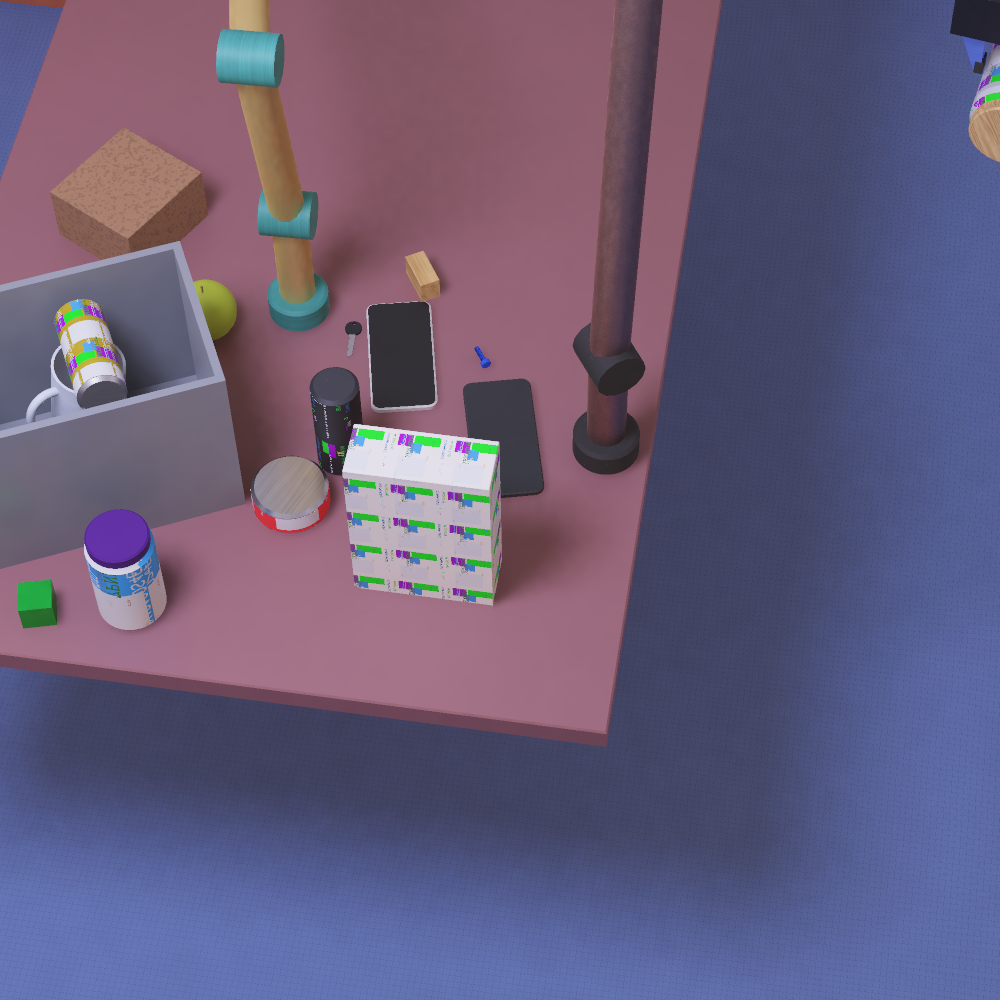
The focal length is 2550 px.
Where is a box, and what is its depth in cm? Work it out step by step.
Position in the image: (129, 198)
Endpoints: (80, 246), (179, 159)
Span in pixels = √((179 − 80)² + (246 − 159)²) = 132 px
Physical span ≈ 15.6 cm
Depth = focal length × physical span / span in pixels = 2550 × 15.6 / 132 = 301.4 cm
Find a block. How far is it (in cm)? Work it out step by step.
Position in the image: (422, 276)
Endpoints: (412, 254), (433, 297)
Span in pixels = √((433 − 412)² + (297 − 254)²) = 48 px
Physical span ≈ 5.7 cm
Depth = focal length × physical span / span in pixels = 2550 × 5.7 / 48 = 302.8 cm
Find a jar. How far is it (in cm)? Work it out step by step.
Position in the image: (124, 569)
Endpoints: (91, 577), (158, 561)
Span in pixels = √((158 − 91)² + (577 − 561)²) = 69 px
Physical span ≈ 7.1 cm
Depth = focal length × physical span / span in pixels = 2550 × 7.1 / 69 = 262.4 cm
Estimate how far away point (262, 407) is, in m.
2.88
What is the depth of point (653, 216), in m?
3.04
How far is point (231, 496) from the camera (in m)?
2.79
